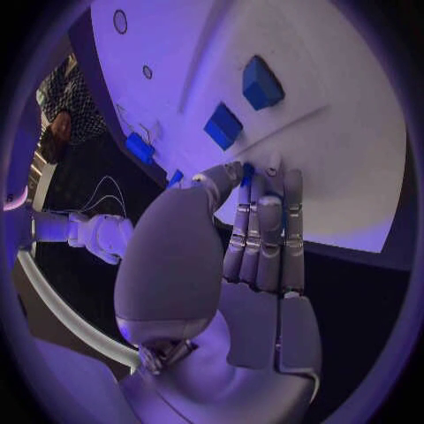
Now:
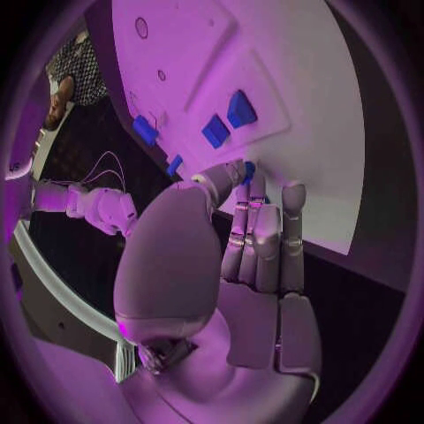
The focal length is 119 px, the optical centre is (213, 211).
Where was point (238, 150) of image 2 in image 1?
[252, 150]
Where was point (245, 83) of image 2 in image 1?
[262, 45]
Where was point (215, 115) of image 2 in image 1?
[221, 104]
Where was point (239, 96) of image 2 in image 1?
[257, 64]
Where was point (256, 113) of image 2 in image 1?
[282, 87]
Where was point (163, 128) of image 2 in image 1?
[158, 142]
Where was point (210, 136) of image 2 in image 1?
[217, 133]
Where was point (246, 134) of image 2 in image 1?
[263, 124]
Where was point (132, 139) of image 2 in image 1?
[130, 161]
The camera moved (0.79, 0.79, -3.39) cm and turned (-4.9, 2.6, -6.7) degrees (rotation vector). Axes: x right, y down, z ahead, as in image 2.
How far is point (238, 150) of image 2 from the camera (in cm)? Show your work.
Match in image 1: (252, 150)
Lens distortion: too large to triangulate
Depth ~ 13.0 cm
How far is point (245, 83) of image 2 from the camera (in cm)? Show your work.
Match in image 1: (262, 45)
Lens distortion: too large to triangulate
Depth ~ 6.3 cm
